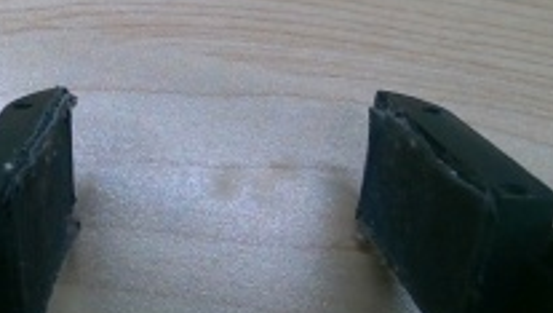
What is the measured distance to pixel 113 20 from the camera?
12.3 centimetres

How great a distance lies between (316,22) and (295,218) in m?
0.05

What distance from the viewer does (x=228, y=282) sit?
103 mm

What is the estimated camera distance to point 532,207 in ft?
0.23

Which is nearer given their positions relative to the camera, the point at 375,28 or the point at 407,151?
the point at 407,151

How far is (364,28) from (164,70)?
0.05m

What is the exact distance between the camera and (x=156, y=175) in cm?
10.9

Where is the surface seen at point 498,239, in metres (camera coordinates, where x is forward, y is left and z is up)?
(0.070, -0.024, -0.009)

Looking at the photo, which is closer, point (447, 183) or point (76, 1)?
point (447, 183)

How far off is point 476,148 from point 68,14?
0.09 metres

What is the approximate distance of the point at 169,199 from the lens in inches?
4.23

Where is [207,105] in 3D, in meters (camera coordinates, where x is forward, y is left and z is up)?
(0.117, 0.014, 0.010)

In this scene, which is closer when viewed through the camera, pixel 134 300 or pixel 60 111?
pixel 60 111

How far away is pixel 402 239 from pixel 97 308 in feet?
0.17

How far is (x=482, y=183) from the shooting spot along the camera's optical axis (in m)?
0.07

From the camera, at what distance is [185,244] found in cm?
10.4

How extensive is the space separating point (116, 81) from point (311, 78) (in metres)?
0.04

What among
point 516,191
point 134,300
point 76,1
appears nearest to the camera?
point 516,191

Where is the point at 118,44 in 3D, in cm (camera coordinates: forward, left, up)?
(12.0, 3.4, 2.4)

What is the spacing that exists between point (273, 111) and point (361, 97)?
1.9 centimetres

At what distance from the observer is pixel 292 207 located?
11.1 cm

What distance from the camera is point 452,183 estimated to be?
0.246 ft

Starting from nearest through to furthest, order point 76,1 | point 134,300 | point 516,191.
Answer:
point 516,191, point 134,300, point 76,1
